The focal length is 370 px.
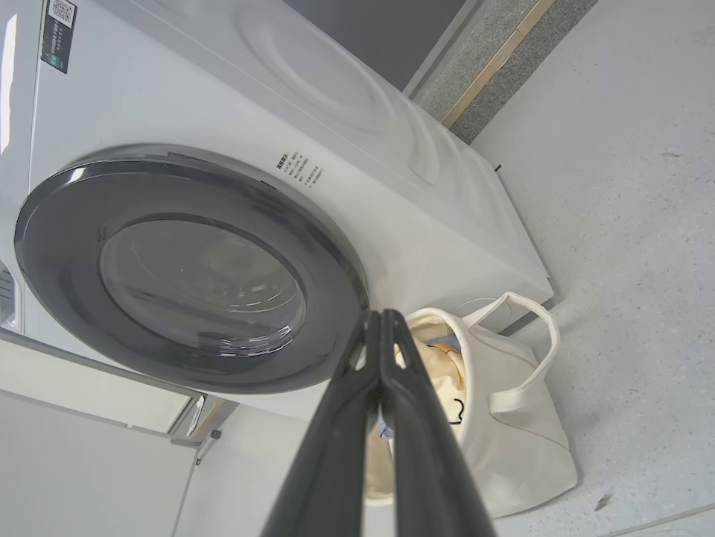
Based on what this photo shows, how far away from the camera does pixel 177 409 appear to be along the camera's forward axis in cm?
247.5

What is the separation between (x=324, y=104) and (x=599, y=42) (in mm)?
739

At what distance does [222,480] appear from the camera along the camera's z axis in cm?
182.1

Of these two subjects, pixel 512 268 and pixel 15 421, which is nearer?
pixel 512 268

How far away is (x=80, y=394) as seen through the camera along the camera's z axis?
221.1 centimetres

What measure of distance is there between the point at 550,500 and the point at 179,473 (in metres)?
2.351

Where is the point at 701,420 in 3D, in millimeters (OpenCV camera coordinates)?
(383, 169, 375)

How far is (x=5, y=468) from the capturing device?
1798 millimetres

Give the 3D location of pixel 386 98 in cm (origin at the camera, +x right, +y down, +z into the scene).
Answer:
(5.5, -32.9, 71.0)

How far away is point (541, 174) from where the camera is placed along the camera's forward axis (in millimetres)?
787

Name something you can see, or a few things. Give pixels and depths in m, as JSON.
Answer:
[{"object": "clothes", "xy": [439, 365], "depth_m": 0.501}, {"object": "off-white basket", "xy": [525, 439], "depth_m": 0.422}, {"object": "washing machine", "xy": [384, 171], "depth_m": 0.476}]

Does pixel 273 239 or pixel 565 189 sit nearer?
pixel 273 239

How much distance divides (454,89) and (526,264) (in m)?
0.691

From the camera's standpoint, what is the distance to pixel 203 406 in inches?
88.81

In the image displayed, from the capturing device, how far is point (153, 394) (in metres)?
2.472

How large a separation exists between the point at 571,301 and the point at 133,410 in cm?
260.5

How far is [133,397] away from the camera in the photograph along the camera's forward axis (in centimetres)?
239.1

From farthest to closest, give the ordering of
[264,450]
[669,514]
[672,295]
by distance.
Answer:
[264,450]
[672,295]
[669,514]
